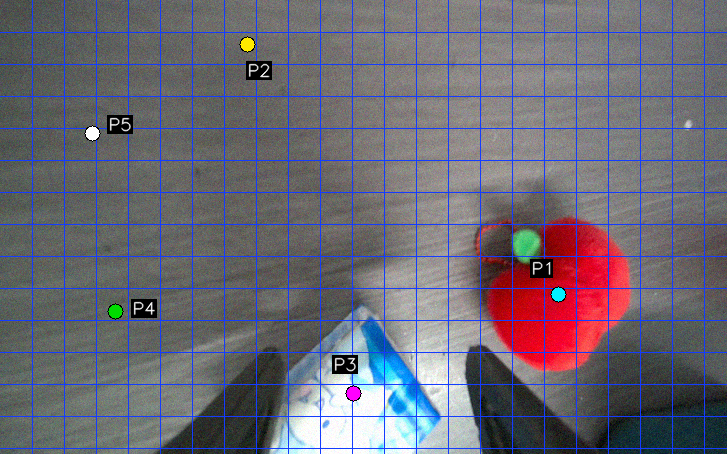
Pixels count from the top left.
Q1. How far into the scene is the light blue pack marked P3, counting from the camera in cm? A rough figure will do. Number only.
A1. 9

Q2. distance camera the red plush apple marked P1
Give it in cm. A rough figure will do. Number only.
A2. 12

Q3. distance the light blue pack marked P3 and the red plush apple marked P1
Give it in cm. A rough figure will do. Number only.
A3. 10

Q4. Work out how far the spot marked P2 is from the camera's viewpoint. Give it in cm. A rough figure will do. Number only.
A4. 11

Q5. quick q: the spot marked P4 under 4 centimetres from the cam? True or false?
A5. False.

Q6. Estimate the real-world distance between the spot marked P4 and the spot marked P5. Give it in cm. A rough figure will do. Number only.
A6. 6

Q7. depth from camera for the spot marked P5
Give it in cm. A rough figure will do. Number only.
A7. 9

